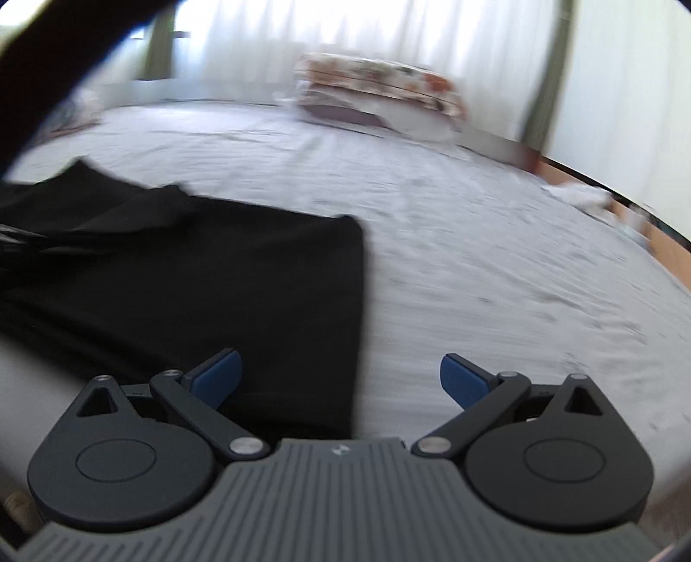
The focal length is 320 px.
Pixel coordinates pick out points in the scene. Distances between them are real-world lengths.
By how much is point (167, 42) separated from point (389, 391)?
2.064 metres

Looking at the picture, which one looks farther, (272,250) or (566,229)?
(566,229)

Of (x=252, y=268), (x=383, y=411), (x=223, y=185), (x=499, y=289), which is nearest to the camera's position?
(x=383, y=411)

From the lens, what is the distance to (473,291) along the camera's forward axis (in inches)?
11.85

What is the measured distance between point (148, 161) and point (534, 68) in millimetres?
1870

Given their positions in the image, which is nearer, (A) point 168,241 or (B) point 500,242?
(A) point 168,241

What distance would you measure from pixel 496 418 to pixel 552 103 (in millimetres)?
1889

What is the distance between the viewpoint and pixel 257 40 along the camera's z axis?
1363 mm

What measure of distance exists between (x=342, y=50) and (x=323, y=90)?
509mm

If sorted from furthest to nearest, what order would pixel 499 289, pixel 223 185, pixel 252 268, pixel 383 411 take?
pixel 223 185 → pixel 499 289 → pixel 252 268 → pixel 383 411

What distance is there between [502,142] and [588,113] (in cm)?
55.2

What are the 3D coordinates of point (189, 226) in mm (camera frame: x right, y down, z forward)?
(-130, -46, 247)

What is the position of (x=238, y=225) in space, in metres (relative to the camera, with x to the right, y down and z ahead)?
(-0.098, -0.052, 0.286)

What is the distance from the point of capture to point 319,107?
1.165 m

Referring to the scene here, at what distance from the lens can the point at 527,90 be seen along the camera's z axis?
1350mm

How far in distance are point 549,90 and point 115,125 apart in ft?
6.533

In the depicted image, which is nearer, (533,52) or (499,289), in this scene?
(499,289)

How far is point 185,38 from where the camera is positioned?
132.4cm

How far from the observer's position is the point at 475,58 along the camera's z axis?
1320mm

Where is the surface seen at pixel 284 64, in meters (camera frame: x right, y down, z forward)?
(-0.326, -1.166, 1.444)

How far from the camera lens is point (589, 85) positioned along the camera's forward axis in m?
0.983

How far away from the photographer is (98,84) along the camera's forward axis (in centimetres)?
108.3

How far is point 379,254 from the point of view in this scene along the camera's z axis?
32.4cm
